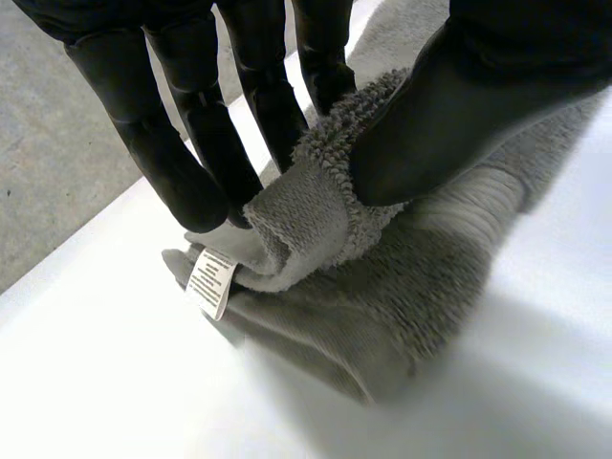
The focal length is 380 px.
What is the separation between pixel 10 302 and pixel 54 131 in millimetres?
251

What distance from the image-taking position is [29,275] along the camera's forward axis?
1.768 feet

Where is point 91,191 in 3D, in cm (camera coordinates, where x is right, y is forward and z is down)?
(-34.4, 59.5, -6.5)

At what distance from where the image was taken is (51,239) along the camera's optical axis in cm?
57.8

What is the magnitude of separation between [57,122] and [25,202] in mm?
127

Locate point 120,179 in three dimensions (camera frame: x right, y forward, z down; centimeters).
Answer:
(-30.7, 61.4, -8.8)

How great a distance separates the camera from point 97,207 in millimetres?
604

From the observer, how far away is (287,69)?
67.1 centimetres

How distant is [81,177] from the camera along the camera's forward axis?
0.583 meters

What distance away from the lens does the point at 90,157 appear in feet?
1.918

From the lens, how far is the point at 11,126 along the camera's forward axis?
524 mm

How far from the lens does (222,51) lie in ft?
2.173
